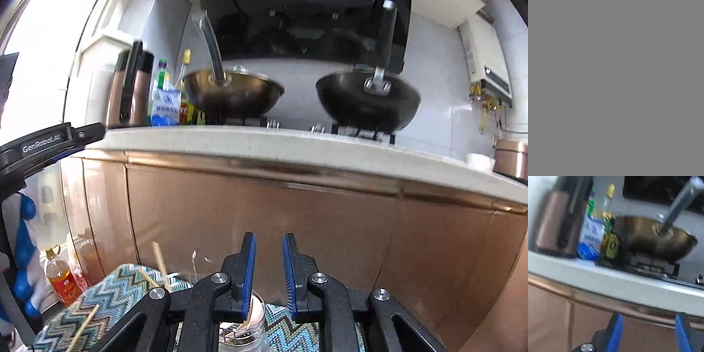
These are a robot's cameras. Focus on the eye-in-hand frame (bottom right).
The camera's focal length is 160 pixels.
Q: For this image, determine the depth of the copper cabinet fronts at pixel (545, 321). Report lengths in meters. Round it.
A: It's 0.38 m away.
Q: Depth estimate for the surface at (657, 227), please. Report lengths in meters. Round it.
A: Depth: 0.45 m.
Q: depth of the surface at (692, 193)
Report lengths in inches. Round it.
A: It's roughly 11 in from the lens.
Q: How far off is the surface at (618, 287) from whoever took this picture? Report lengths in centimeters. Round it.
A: Close to 33 cm.
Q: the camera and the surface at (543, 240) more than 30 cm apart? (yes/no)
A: yes
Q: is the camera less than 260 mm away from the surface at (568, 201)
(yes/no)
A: no
